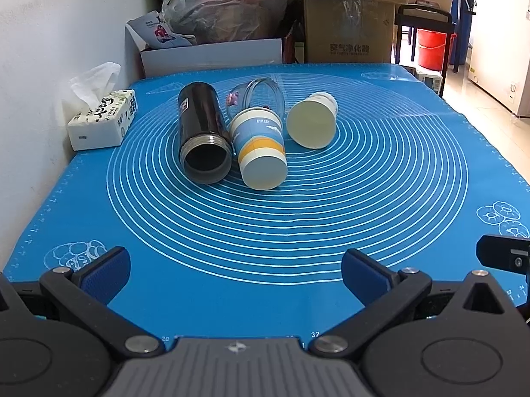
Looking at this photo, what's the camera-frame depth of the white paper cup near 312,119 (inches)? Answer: 16.5 in.
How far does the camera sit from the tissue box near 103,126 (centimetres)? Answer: 47.4 cm.
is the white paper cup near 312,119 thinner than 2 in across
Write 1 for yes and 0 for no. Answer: 0
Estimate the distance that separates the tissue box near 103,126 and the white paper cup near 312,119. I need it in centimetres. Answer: 31.7 cm.
